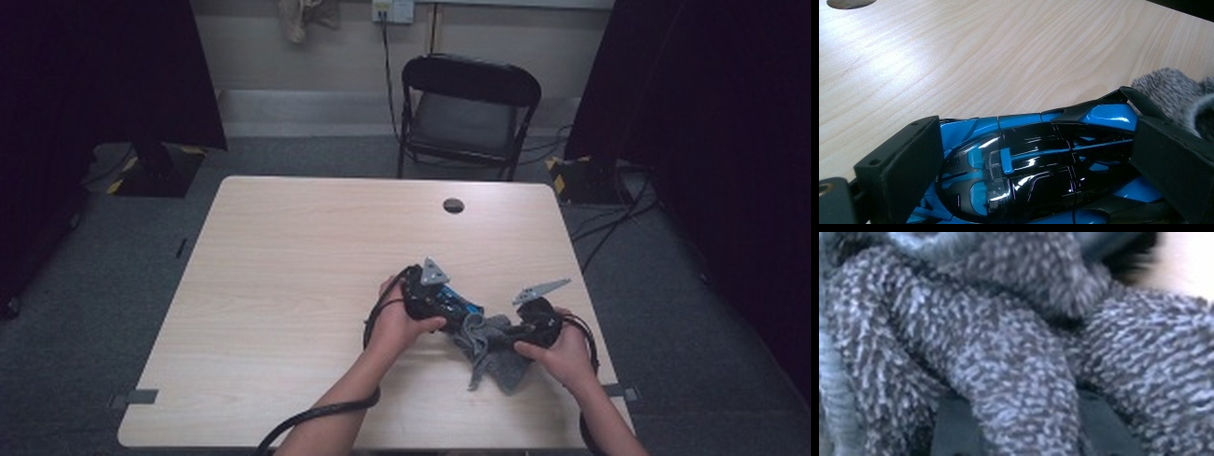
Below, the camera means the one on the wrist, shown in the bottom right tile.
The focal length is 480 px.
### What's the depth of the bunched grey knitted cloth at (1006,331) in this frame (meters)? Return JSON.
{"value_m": 0.088}

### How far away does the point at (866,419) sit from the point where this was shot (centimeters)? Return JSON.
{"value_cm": 8.6}

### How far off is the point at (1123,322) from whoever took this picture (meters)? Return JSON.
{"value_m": 0.091}

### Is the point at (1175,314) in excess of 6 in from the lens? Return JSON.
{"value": false}

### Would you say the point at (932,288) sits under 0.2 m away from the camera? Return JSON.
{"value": true}

